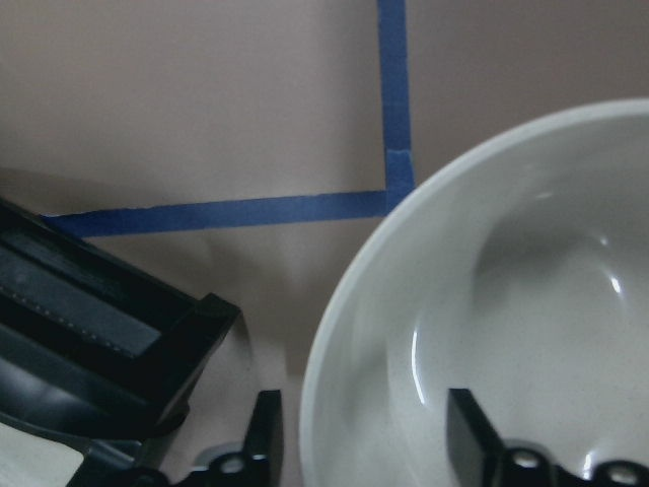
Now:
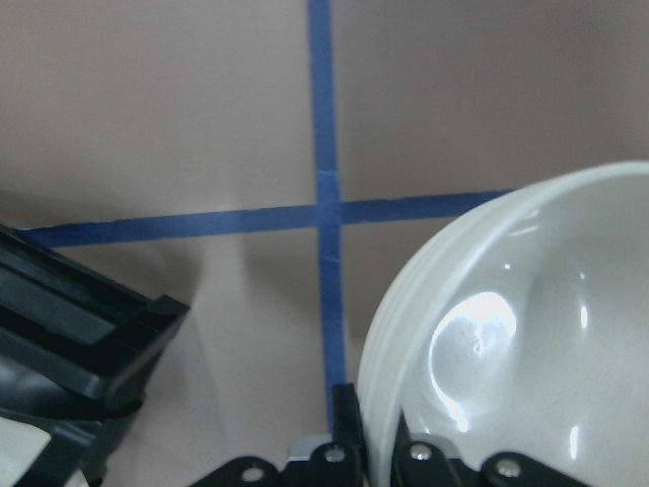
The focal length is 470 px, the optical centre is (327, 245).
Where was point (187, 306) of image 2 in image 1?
[236, 308]
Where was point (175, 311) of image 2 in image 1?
[224, 313]
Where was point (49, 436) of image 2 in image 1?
[81, 457]
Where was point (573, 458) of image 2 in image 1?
out of view
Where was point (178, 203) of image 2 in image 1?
[227, 188]
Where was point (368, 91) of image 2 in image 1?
[449, 57]
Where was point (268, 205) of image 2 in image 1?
[330, 190]
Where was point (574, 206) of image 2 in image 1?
out of view
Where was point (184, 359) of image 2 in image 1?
[231, 367]
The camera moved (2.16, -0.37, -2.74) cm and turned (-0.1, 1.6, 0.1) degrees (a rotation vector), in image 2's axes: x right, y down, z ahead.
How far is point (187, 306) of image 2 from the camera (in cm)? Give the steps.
Match in image 1: (236, 308)
Lens distortion: small
With the camera's turn undone = (236, 308) rotated by (0.1, -1.6, -0.1) degrees = (222, 308)
Parallax in x = 222 - 187 = 35 px
Pixels from centre = 222 - 327 = -105 px
Depth = (focal length · move right - pixels from centre · move ahead) / parallax = (470 · 2.16 - (-105) · (-2.74)) / 35 = (1015.2 - 287.7) / 35 = 727.5 / 35 = 20.8 cm
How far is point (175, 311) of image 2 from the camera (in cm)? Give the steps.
Match in image 1: (224, 313)
Lens distortion: small
With the camera's turn undone = (224, 313) rotated by (0.1, -1.6, -0.1) degrees = (210, 313)
Parallax in x = 210 - 175 = 35 px
Pixels from centre = 210 - 327 = -117 px
Depth = (focal length · move right - pixels from centre · move ahead) / parallax = (470 · 2.16 - (-117) · (-2.74)) / 35 = (1015.2 - 320.58) / 35 = 694.62 / 35 = 19.8 cm
